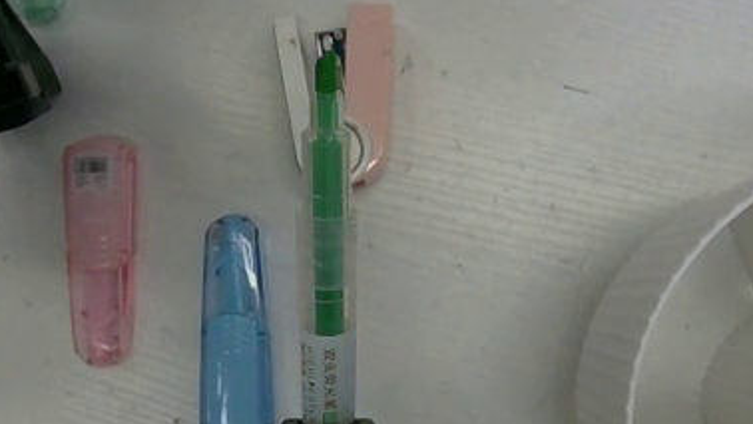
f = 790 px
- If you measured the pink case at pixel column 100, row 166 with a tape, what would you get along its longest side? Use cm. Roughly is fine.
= 8
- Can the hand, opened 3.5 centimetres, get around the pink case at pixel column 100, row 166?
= yes
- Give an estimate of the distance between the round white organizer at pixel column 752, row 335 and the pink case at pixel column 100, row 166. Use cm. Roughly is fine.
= 23
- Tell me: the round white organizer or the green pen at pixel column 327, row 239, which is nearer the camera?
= green pen
